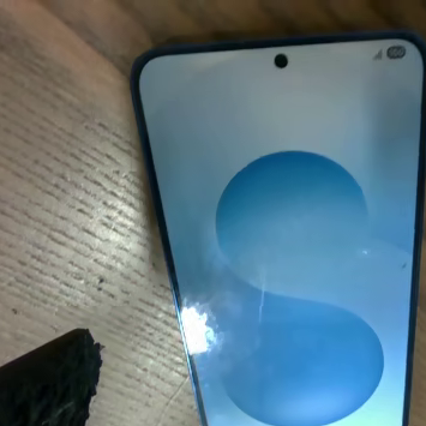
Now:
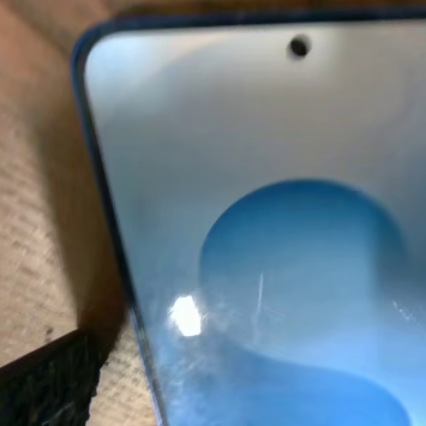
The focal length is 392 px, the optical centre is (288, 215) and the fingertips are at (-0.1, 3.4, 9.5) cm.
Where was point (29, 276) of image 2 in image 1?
[88, 234]
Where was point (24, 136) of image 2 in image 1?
[91, 129]
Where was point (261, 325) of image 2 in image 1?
[264, 265]
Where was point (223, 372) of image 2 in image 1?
[237, 308]
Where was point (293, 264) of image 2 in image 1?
[282, 218]
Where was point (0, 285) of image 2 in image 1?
[67, 243]
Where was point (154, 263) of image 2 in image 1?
[184, 220]
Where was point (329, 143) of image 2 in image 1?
[303, 127]
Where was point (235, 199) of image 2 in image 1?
[241, 168]
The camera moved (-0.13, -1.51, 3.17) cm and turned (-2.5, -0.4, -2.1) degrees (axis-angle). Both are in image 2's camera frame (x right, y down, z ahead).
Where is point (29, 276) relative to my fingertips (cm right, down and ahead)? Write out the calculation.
In image 1: (88, 234)
Lens distortion: small
With the camera's turn undone = (88, 234) rotated by (2.5, 0.4, 2.1) degrees = (91, 210)
Parallax in y = 210 - 276 = -66 px
Pixels from centre = 210 - 215 = -5 px
Depth = (focal length · move down - pixels from centre · move ahead) / parallax = (392 · (-1.51) - (-5) · 3.17) / (-66) = (-591.92 - (-15.85)) / (-66) = -576.07 / (-66) = 8.7 cm
Right of the camera = (x - centre x) · depth / focal length = (29 - 288) · 8.7 / 392 = -5.7 cm
Down from the camera = (y - centre y) · depth / focal length = (276 - 215) · 8.7 / 392 = 1.4 cm
From the fingertips = (right, down, depth) - fingertips = (-5.7, 1.4, 8.7) - (-0.1, 3.4, 9.5) = (-5.6, -2.0, -0.8) cm
Between the fingers? no
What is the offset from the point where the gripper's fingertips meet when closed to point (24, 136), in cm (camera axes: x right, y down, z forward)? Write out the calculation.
In image 1: (91, 129)
Lens distortion: small
With the camera's turn undone = (91, 129) rotated by (2.5, 0.4, 2.1) degrees = (96, 104)
Parallax in x = 96 - 24 = 72 px
Pixels from centre = 96 - 288 = -192 px
Depth = (focal length · move right - pixels from centre · move ahead) / parallax = (392 · (-0.13) - (-192) · 3.17) / 72 = (-50.96 - (-608.64)) / 72 = 557.68 / 72 = 7.7 cm
Right of the camera = (x - centre x) · depth / focal length = (24 - 288) · 7.7 / 392 = -5.2 cm
Down from the camera = (y - centre y) · depth / focal length = (136 - 215) · 7.7 / 392 = -1.6 cm
From the fingertips = (right, down, depth) - fingertips = (-5.2, -1.6, 7.7) - (-0.1, 3.4, 9.5) = (-5.1, -5.0, -1.8) cm
Between the fingers? no
